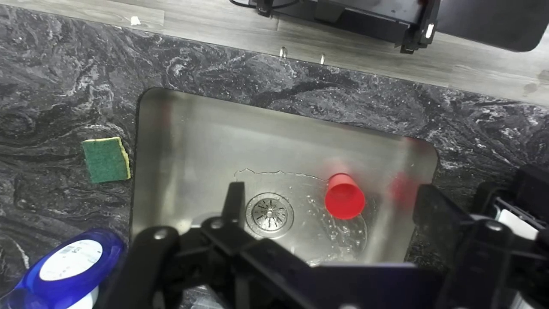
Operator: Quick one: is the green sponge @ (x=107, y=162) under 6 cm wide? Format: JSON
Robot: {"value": false}
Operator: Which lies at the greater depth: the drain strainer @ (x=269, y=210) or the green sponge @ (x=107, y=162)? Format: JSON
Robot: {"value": "drain strainer"}
